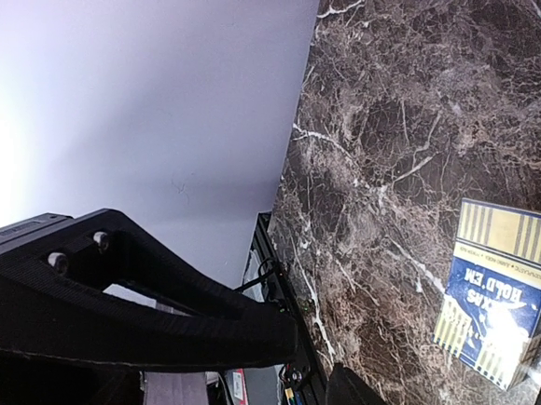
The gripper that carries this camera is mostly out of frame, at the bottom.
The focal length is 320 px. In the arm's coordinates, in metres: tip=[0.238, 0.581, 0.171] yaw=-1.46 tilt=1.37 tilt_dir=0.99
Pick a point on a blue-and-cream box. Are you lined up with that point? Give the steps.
Blue-and-cream box: pixel (488, 325)
Spot straight below the gripper: (235, 385)
Offset right in the image ≈ 0.002 m
Offset up in the image ≈ 0.006 m
Image right, in the arm's axes = (cos(yaw), sin(yaw)) = (cos(-1.46), sin(-1.46)) = (0.111, -0.994)
Image up, in the arm's axes = (-sin(yaw), cos(yaw)) = (0.994, 0.111)
Move = offset right × image right + offset up × image up = 0.002 × (0.111, -0.994) + 0.006 × (0.994, 0.111) = (0.006, -0.001) m
Goal = tip + move = (0.238, 0.581) + (0.006, -0.001) = (0.244, 0.580) m
Length of the move = √(0.006² + (-0.001)²) = 0.006 m
Lined up (within 0.02 m)? 0.006 < 0.02, so yes
